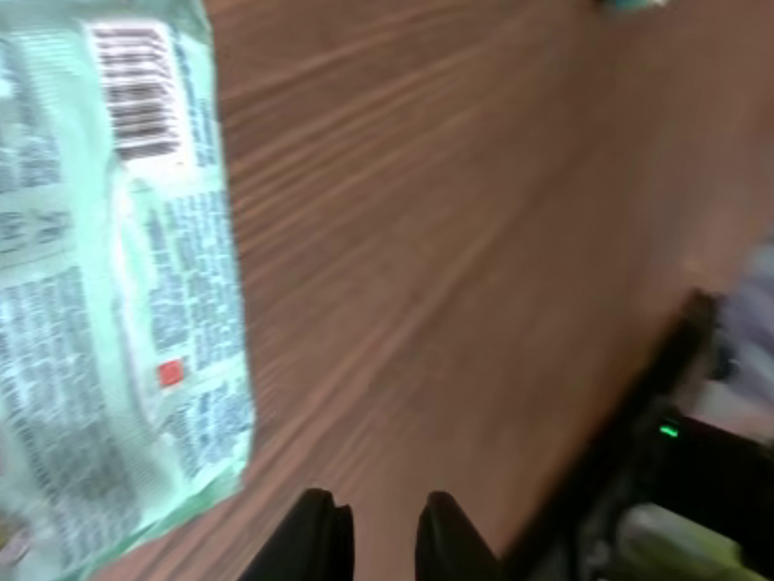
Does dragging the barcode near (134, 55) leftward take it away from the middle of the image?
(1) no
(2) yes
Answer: (2) yes
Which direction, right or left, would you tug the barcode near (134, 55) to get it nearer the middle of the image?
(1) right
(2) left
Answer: (1) right
